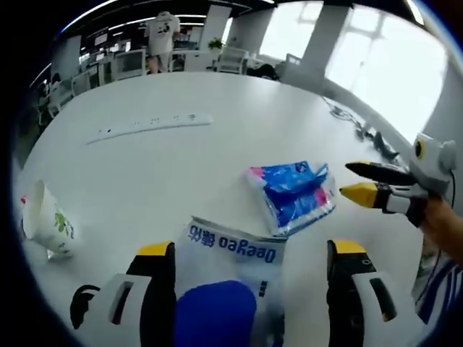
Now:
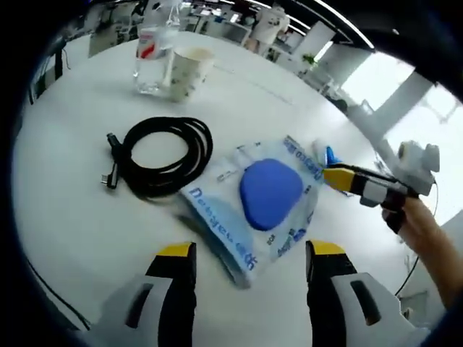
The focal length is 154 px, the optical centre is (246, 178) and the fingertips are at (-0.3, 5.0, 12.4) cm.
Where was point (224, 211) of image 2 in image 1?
out of view
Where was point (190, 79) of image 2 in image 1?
[55, 240]
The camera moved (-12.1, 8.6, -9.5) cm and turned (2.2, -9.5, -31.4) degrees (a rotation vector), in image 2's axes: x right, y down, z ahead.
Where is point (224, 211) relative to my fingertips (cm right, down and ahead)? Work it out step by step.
In image 1: out of view, so can't triangulate
Depth ≈ 14.2 cm
Right of the camera = (x - centre x) · depth / focal length = (224 - 246) · 14.2 / 154 = -2.0 cm
Down from the camera = (y - centre y) · depth / focal length = (211 - 178) · 14.2 / 154 = 3.0 cm
From the fingertips = (right, down, depth) - fingertips = (-2.0, 3.0, 14.2) - (-0.3, 5.0, 12.4) = (-1.7, -2.0, 1.8) cm
Would the fingertips close on that exact spot? no
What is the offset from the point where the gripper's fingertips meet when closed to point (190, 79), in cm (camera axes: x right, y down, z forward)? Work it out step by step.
In image 1: (55, 240)
Lens distortion: too large to triangulate
Depth ≈ 17.0 cm
Right of the camera ≈ -7.7 cm
Down from the camera ≈ -13.7 cm
From the fingertips = (right, down, depth) - fingertips = (-7.7, -13.7, 17.0) - (-0.3, 5.0, 12.4) = (-7.4, -18.7, 4.6) cm
Would the fingertips close on that exact spot? no
